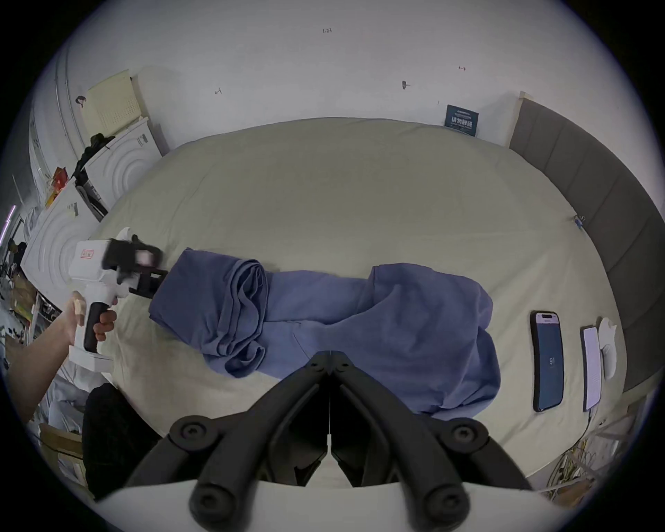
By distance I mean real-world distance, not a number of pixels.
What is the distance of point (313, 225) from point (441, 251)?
196mm

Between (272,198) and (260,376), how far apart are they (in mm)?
303

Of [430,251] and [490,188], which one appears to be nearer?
[430,251]

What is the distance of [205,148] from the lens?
0.689 meters

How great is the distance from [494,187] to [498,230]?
0.557 ft

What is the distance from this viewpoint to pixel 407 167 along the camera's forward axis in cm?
39.5

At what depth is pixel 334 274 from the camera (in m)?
0.248

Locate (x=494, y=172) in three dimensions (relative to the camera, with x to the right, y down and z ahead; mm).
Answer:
(458, -266, 389)

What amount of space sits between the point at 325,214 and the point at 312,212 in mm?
22

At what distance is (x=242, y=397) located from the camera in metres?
0.165

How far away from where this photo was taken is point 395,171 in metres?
0.385

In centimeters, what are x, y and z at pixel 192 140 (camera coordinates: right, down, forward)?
(-94.5, -84.8, 91.9)

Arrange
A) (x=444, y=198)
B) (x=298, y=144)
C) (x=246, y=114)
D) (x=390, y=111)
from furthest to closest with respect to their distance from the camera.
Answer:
(x=246, y=114)
(x=390, y=111)
(x=298, y=144)
(x=444, y=198)

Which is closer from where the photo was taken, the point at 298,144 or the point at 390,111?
the point at 298,144

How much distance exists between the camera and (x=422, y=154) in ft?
1.438

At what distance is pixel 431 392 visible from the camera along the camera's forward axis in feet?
0.422

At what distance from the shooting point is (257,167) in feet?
1.461

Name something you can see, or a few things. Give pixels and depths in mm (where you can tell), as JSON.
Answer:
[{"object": "blue short-sleeved shirt", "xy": [397, 316]}, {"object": "olive bed", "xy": [342, 187], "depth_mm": 355}, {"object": "phone", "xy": [548, 360]}]
